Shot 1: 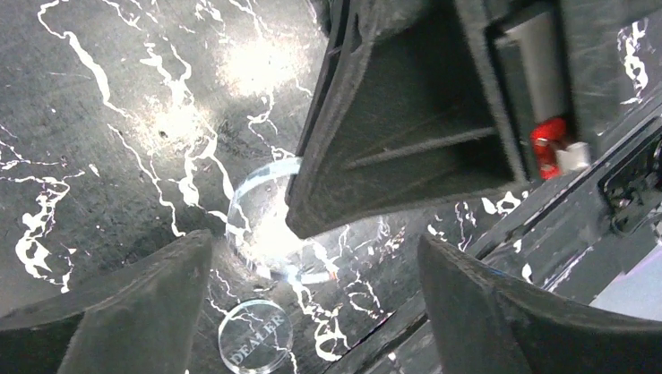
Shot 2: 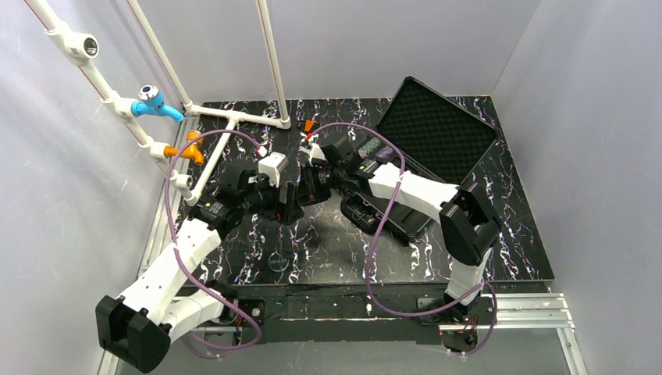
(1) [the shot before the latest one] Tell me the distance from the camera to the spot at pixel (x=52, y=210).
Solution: It's roughly 24.7 centimetres from the lens.
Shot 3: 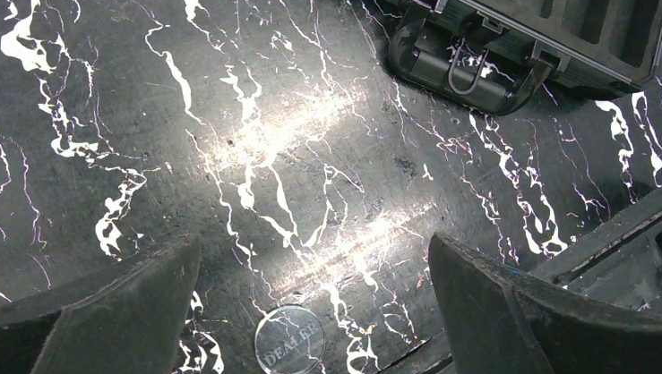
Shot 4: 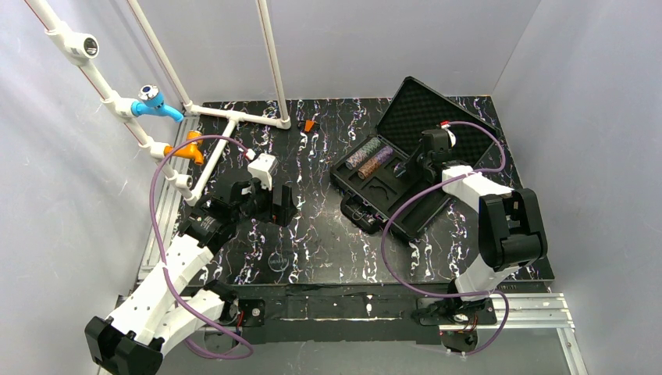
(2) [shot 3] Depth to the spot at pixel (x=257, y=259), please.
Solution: Somewhere near 30.8 centimetres.
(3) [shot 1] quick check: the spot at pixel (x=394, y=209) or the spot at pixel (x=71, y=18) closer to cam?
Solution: The spot at pixel (x=394, y=209), by the look of it.
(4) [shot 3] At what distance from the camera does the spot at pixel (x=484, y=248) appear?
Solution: About 36.1 centimetres from the camera.
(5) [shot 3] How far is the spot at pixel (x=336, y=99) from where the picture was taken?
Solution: It's roughly 33.4 centimetres from the lens.
